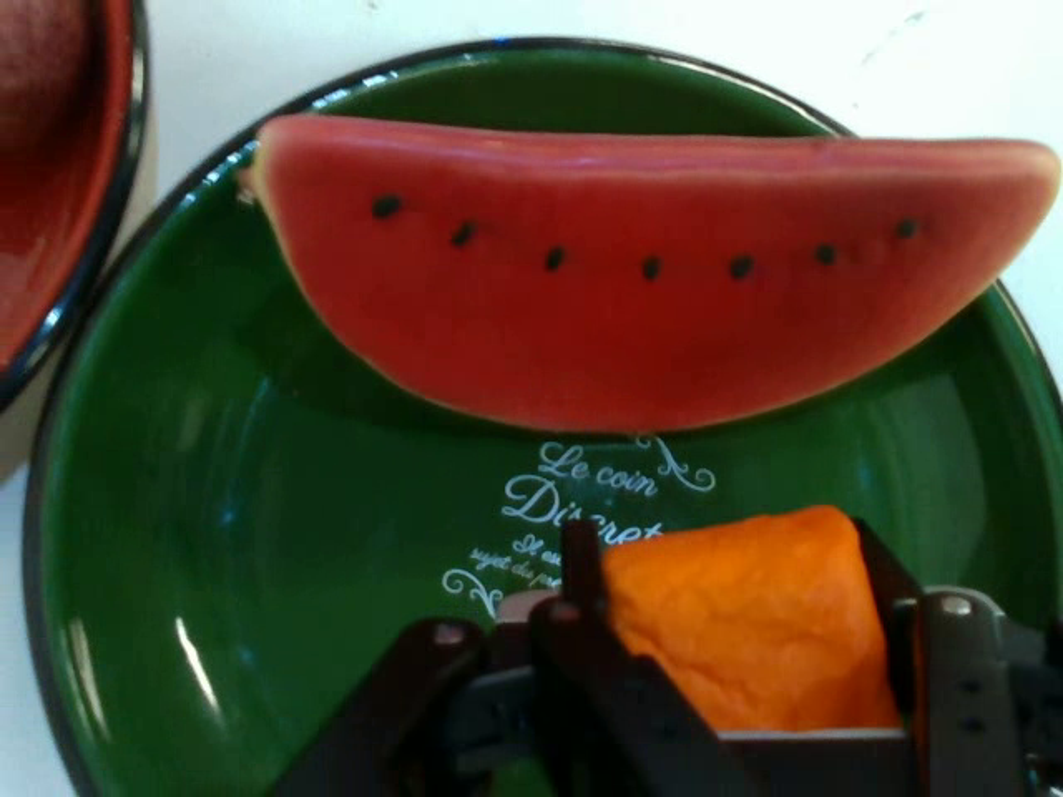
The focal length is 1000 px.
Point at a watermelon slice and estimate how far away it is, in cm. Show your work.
Location: (537, 281)
Endpoints: (291, 267), (978, 292)
Span in pixels = sqrt((978 - 291)^2 + (292 - 267)^2) = 687 px
Physical span: about 13.7 cm
Depth = focal length * physical span / span in pixels = 1000 * 13.7 / 687 = 19.9 cm
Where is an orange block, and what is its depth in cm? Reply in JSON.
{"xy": [754, 610], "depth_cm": 15.2}
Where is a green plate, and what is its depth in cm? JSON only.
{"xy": [249, 507], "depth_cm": 23.3}
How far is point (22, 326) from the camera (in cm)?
20.6
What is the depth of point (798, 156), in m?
0.180
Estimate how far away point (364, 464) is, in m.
0.239
